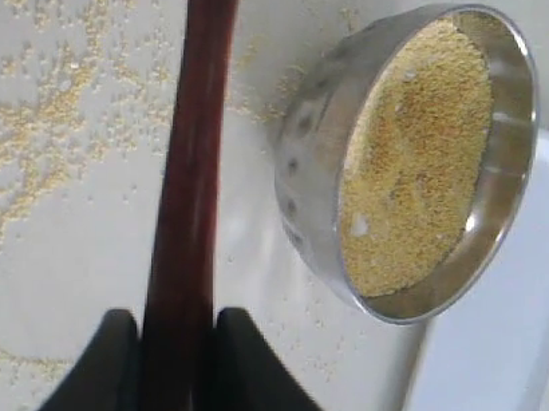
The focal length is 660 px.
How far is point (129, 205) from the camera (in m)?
0.28
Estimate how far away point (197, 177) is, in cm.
10.7
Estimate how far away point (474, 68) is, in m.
0.30
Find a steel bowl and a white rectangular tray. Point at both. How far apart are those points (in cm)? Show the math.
Steel bowl: at (324, 110), depth ≈ 26.0 cm
White rectangular tray: at (489, 351), depth ≈ 48.4 cm
Offset across the image ≈ 22.6 cm
Depth offset = 48.4 − 26.0 = 22.4 cm
Total distance = √(offset across the image² + depth offset²) = √(22.6² + 22.4²) = 31.8 cm
